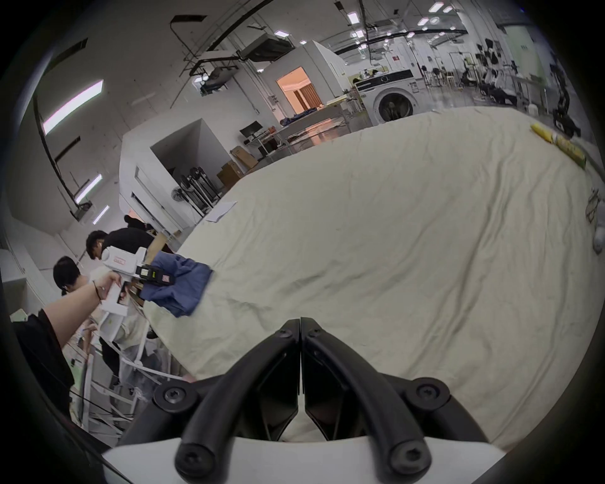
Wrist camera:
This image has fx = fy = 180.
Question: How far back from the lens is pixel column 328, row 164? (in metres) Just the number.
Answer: 0.623

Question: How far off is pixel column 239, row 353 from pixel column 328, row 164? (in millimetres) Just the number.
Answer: 638

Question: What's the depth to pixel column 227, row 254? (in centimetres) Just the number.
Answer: 51.8

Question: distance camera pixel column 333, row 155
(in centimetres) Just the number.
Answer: 67.8

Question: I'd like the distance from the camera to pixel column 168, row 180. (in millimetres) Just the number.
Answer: 3386

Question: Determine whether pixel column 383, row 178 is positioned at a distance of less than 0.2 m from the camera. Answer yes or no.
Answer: No.

